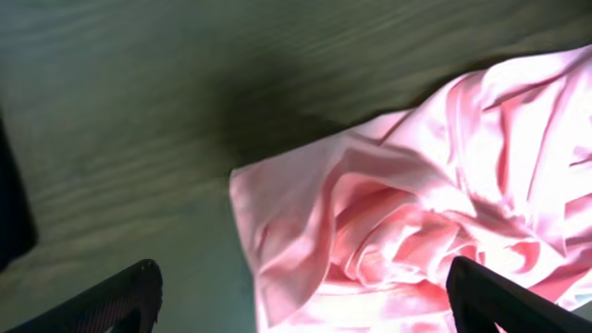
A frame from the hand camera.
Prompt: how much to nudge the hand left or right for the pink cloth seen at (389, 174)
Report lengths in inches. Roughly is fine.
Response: Right 2 inches.

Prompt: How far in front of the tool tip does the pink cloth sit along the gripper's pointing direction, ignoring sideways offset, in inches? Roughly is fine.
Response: Around 4 inches.

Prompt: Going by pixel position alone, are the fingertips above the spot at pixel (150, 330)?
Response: Yes.

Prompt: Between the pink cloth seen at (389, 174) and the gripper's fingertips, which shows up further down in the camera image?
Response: The gripper's fingertips.

